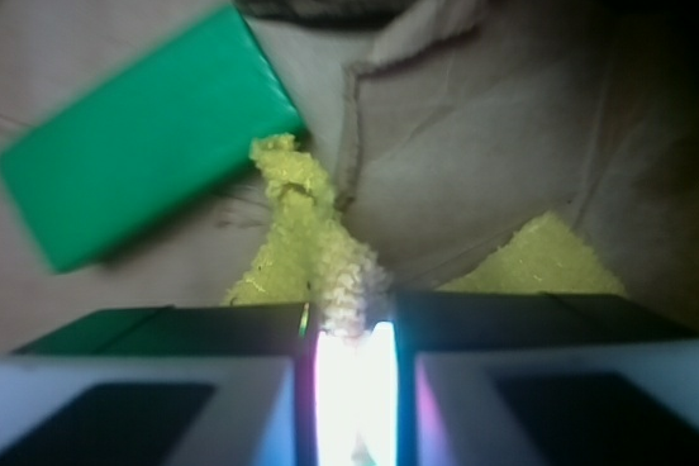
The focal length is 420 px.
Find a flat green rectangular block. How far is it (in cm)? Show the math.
Position in the image: (146, 170)
Opposite edges: (23, 217), (269, 65)
Size in pixels = sqrt((269 - 23)^2 + (217 - 65)^2) = 289 px
True size ≈ 5.9 cm
Depth = focal length * true size / size in pixels = 420 * 5.9 / 289 = 8.6 cm
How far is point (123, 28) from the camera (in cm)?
9.6
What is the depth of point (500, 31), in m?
0.081
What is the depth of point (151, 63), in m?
0.081
